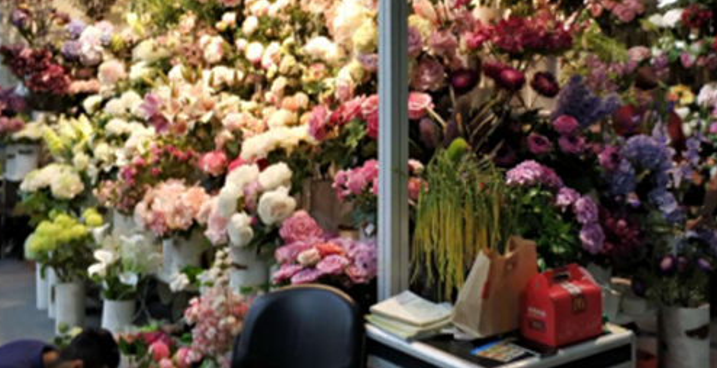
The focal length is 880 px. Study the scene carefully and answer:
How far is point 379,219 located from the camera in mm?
2842

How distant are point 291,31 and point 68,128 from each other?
1803 mm

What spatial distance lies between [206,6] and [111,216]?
1407 millimetres

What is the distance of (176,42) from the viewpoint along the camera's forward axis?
4196 mm

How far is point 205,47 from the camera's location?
13.2 feet

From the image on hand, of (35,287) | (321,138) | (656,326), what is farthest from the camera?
(35,287)

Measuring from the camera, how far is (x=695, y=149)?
376cm

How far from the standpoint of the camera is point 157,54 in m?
4.33

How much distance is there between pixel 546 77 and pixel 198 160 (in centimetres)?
158

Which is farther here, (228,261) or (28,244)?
(28,244)

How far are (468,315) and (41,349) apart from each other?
116cm

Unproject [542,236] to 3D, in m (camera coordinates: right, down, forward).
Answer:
(0.61, 0.18, 2.91)

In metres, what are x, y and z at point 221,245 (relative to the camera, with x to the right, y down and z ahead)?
(-0.57, 0.26, 3.74)

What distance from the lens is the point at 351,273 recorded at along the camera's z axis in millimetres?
2893

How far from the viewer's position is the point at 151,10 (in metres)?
4.45

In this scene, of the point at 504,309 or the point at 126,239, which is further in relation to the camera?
the point at 126,239

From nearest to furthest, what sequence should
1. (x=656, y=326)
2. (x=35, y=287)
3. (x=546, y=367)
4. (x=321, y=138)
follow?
1. (x=546, y=367)
2. (x=321, y=138)
3. (x=656, y=326)
4. (x=35, y=287)

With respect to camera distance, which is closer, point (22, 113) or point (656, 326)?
point (656, 326)

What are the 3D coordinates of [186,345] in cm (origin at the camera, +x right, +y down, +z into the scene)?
(-69, 65, 364)

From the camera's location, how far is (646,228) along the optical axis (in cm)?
347

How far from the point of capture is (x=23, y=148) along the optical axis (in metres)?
5.21

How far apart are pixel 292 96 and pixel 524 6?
3.39 feet

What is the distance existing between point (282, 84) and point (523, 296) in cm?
152
